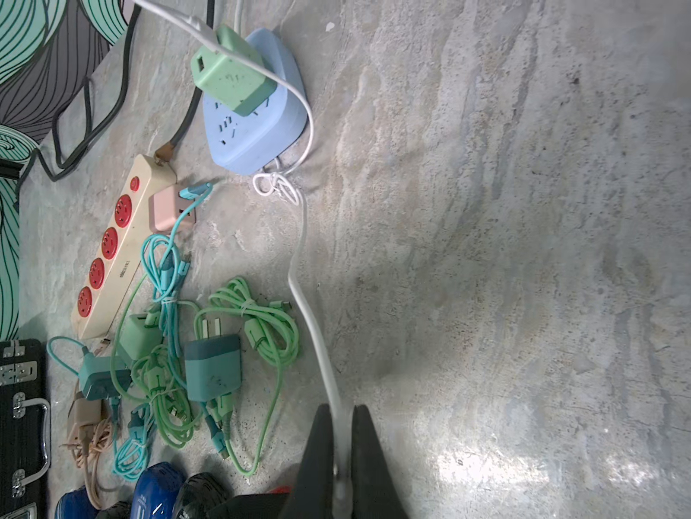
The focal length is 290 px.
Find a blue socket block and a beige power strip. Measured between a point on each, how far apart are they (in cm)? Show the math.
Blue socket block: at (246, 141), depth ~ 25.0 cm
Beige power strip: at (117, 260), depth ~ 35.3 cm
Offset in the image plane ~ 21.4 cm
Depth offset = 35.3 - 25.0 = 10.3 cm
Distance = sqrt(offset in the image plane**2 + depth offset**2) = sqrt(21.4**2 + 10.3**2) = 23.7 cm
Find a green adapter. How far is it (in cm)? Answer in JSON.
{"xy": [226, 80], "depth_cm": 21.6}
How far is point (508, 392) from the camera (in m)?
0.171
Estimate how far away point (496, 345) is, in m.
0.176
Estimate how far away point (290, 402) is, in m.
0.243
